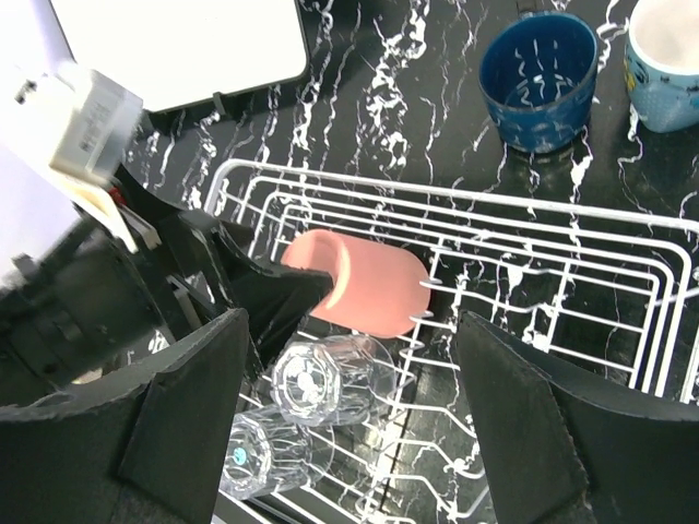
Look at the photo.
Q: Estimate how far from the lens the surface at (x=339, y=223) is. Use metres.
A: 0.485 m
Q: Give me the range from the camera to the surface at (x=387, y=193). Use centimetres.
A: 46.4 cm
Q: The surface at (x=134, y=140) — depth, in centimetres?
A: 70.0 cm
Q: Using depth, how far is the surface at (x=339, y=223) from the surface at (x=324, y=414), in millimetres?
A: 227 mm
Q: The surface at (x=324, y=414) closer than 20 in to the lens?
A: yes
